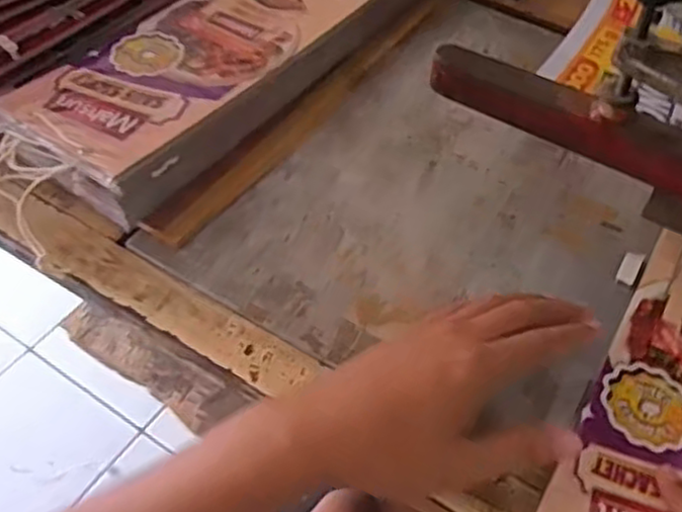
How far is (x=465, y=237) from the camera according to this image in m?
0.512

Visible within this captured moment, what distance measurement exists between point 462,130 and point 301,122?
0.133 m

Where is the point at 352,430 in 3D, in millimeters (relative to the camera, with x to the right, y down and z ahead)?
(8, 86, 368)

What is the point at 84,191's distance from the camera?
1.664ft

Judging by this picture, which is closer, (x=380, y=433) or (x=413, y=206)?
(x=380, y=433)

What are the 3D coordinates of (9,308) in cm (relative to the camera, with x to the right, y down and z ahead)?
(-75.4, 11.2, 178.5)

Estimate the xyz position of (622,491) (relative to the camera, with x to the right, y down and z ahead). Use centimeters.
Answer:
(15.9, 13.1, 39.5)

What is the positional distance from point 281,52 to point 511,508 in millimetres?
369

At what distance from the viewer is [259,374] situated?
1.509 feet

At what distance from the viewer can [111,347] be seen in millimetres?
1509

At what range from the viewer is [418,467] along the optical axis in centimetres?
36.8

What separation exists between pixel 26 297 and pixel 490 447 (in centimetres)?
163.4

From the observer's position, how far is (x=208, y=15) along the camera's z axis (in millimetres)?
588

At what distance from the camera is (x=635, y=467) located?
1.318 feet

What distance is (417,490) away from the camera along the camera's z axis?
14.65 inches

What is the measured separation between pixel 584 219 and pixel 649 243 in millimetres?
50

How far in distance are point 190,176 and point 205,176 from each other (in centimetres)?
1.3

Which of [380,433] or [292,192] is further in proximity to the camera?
[292,192]

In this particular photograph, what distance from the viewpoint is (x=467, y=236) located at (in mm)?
513

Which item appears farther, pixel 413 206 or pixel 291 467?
pixel 413 206

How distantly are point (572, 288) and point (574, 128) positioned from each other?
11.2 cm
